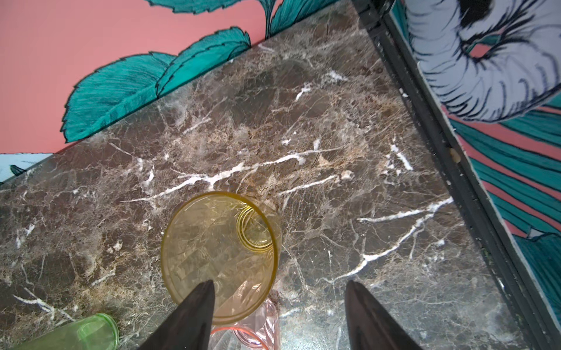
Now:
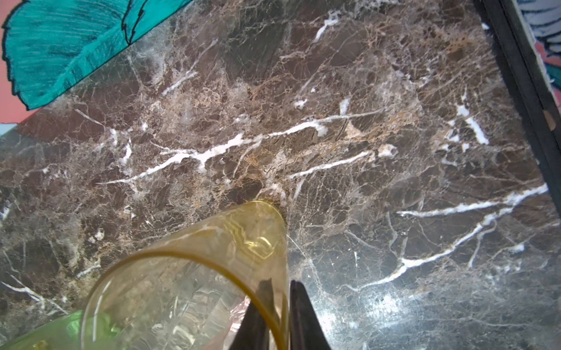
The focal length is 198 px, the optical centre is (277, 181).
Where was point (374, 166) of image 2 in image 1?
[339, 186]
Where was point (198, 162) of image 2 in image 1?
[208, 183]
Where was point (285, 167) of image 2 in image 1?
[275, 187]
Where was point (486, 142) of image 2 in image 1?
[411, 168]
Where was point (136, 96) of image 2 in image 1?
[161, 134]
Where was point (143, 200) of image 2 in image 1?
[160, 214]
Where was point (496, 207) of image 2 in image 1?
[423, 213]
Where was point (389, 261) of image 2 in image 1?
[354, 257]
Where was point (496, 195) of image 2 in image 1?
[422, 205]
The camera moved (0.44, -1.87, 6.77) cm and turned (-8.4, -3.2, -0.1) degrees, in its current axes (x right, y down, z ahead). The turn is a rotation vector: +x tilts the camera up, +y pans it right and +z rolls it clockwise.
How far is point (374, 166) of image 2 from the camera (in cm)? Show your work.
Match in image 1: (339, 186)
Lens distortion: small
With the camera's turn undone = (339, 186) rotated by (8.4, 3.2, 0.1) degrees = (352, 157)
Parallax in x = 352 - 374 = -22 px
Pixels from centre = 352 - 277 = 75 px
Depth = (focal length · move right - pixels from centre · move ahead) / parallax = (198 · 0.44 - 75 · 6.77) / (-22) = (87.12 - 507.75) / (-22) = -420.63 / (-22) = 19.1 cm
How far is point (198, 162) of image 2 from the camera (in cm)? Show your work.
Match in image 1: (208, 183)
Lens distortion: small
With the camera's turn undone = (208, 183) rotated by (8.4, 3.2, 0.1) degrees = (220, 154)
Parallax in x = 220 - 198 = 22 px
Pixels from centre = 220 - 277 = -57 px
Depth = (focal length · move right - pixels from centre · move ahead) / parallax = (198 · 0.44 - (-57) · 6.77) / 22 = (87.12 - (-385.89)) / 22 = 473.01 / 22 = 21.5 cm
